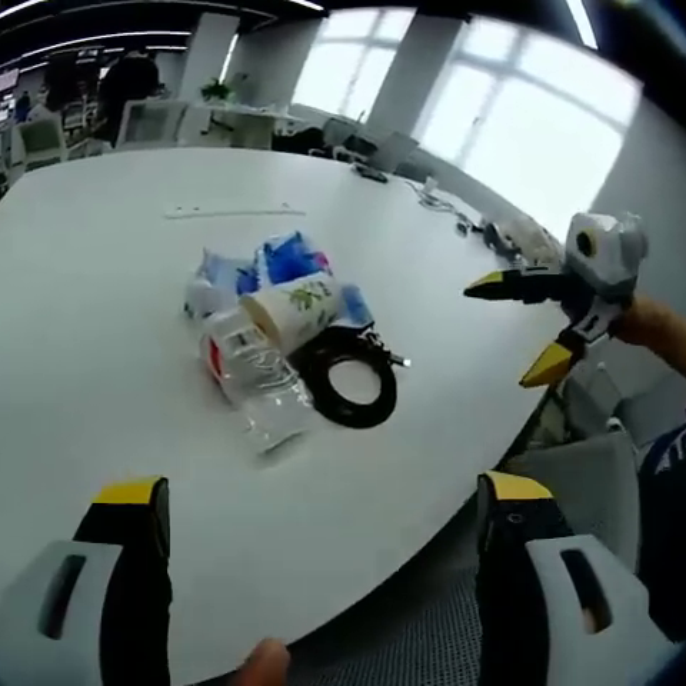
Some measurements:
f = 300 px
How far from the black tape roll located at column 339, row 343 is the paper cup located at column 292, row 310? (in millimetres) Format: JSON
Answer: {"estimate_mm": 98}
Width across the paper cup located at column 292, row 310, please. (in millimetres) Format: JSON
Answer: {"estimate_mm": 54}
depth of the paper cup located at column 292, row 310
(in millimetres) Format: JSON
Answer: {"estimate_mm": 256}
